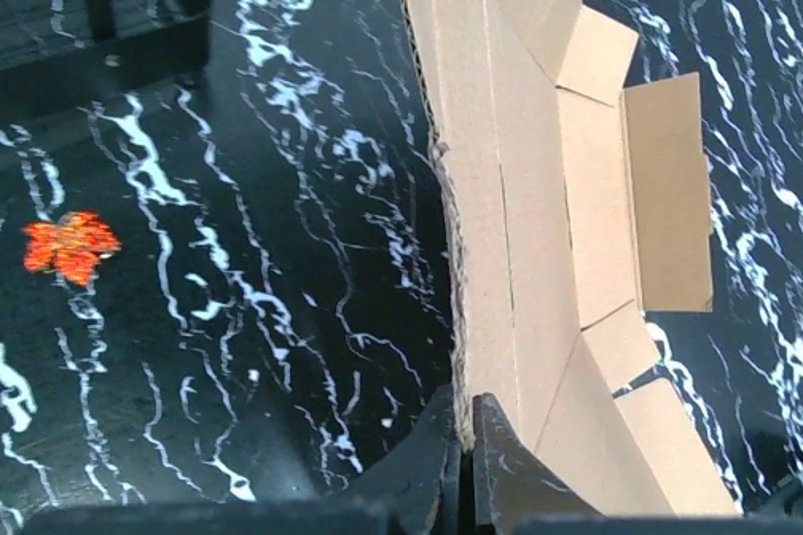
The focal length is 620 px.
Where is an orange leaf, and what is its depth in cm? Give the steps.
Pixel: (70, 242)
Edge pixels: (71, 212), (71, 282)
Size in the image = 282 - 212 = 70 px
True size: about 4.1 cm
Distance = focal length * true size / size in the image = 620 * 4.1 / 70 = 36.3 cm
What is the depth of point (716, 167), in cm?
57.0
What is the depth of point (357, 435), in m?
0.406
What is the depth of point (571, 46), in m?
0.438
